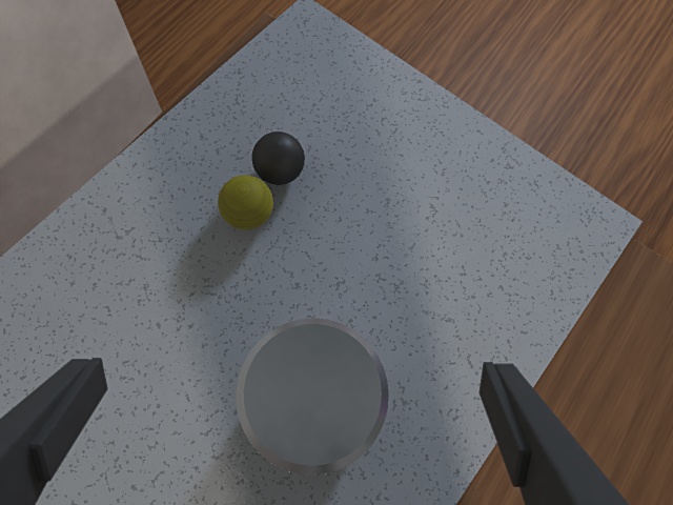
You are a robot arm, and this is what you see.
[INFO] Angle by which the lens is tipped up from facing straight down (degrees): 21
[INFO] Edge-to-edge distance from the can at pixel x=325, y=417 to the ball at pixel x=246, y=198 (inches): 4
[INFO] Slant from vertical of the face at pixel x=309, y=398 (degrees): 90
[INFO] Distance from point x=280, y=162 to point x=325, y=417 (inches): 8
